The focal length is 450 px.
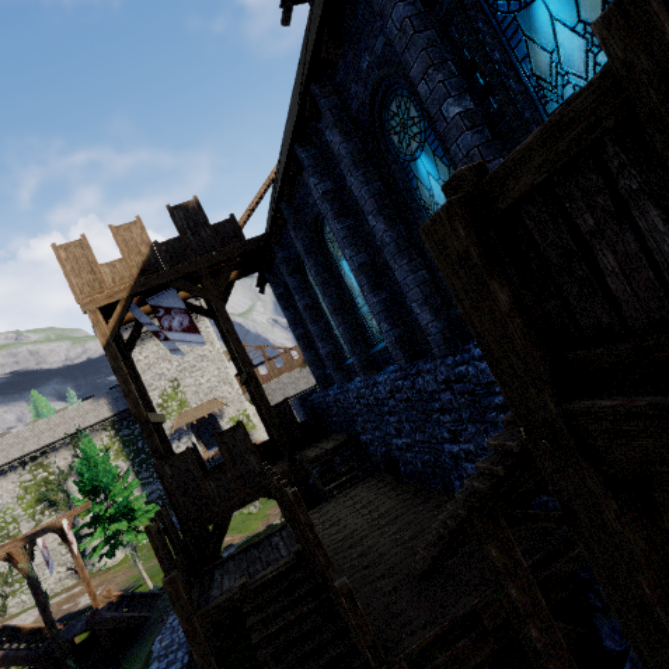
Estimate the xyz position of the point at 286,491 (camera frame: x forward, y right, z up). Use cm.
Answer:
(736, -79, -259)

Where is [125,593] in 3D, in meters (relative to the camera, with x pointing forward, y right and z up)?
(24.83, -11.72, -14.56)

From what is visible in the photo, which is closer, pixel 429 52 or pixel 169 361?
pixel 429 52

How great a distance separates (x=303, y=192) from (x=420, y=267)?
18.2 ft

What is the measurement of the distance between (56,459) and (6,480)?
15.8ft

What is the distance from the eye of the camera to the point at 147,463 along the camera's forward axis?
4772cm

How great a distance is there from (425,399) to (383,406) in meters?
2.80

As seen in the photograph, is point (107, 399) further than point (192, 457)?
Yes

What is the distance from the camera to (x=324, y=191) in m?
10.7

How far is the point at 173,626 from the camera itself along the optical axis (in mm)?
15982

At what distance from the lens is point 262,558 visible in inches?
457

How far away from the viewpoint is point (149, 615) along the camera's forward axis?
22358mm

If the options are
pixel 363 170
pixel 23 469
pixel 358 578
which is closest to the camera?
pixel 358 578

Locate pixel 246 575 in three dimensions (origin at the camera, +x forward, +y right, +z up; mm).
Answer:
(10975, -2183, -5954)

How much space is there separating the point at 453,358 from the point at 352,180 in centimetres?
402

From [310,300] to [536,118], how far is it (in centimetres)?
1164

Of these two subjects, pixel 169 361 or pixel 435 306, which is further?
pixel 169 361

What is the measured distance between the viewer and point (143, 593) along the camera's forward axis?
25017mm

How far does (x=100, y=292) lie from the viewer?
588 inches

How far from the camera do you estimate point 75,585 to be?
4125 cm

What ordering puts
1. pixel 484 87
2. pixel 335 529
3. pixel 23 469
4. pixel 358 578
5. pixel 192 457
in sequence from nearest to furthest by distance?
1. pixel 484 87
2. pixel 358 578
3. pixel 335 529
4. pixel 192 457
5. pixel 23 469

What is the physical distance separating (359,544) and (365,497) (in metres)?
2.96

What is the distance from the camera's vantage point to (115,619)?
2196cm
